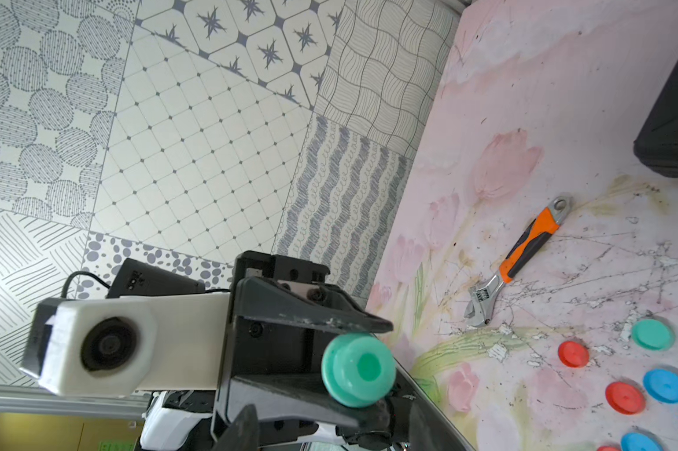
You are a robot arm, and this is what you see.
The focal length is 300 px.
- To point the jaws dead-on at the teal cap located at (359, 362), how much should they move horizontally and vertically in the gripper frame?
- right: 9 millimetres; up: 15 millimetres
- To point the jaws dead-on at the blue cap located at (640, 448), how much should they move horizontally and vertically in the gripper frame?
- right: 276 millimetres; down: 178 millimetres
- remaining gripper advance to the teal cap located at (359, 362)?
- 7 millimetres
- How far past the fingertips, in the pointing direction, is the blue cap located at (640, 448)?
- 101 millimetres
